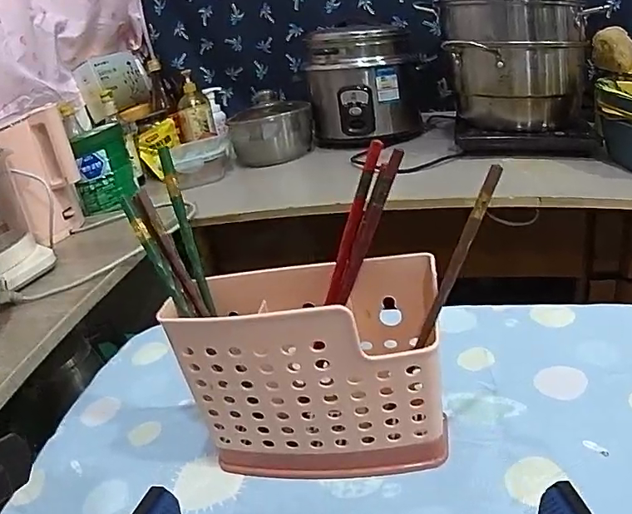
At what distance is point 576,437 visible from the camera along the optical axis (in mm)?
340

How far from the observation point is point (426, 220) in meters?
0.855

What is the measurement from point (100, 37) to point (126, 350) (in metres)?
0.992

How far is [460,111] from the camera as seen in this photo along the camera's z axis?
0.979m

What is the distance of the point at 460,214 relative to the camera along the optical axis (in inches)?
32.52

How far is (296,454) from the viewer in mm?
363

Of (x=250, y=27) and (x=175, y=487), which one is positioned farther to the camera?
(x=250, y=27)

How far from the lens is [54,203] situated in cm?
84.1

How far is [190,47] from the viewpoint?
1.359 m

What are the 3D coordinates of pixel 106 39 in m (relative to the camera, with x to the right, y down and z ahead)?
(-0.563, -0.608, 1.231)

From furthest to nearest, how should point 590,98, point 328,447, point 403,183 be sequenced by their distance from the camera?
point 590,98 → point 403,183 → point 328,447

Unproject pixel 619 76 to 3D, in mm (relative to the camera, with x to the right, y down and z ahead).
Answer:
(598, -402, 881)

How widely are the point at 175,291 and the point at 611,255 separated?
0.794m

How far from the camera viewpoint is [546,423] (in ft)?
1.184

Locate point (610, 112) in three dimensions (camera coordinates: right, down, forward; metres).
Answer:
(0.490, -0.271, 0.760)

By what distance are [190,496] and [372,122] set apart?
84.5 centimetres

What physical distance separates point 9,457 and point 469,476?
302 mm

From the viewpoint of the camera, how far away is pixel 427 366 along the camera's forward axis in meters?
0.318

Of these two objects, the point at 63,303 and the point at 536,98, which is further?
the point at 536,98

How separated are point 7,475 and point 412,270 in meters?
0.280

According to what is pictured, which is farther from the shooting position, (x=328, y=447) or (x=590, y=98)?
(x=590, y=98)

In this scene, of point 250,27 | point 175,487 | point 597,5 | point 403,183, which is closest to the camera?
point 175,487

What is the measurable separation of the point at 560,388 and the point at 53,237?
0.834 m
